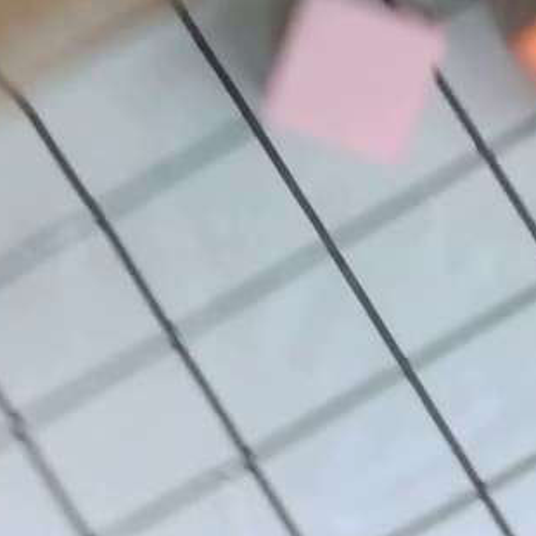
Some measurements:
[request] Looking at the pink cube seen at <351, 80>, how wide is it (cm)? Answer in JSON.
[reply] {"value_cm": 3.5}
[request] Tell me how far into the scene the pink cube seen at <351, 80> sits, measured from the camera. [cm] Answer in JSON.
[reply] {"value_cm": 24.0}
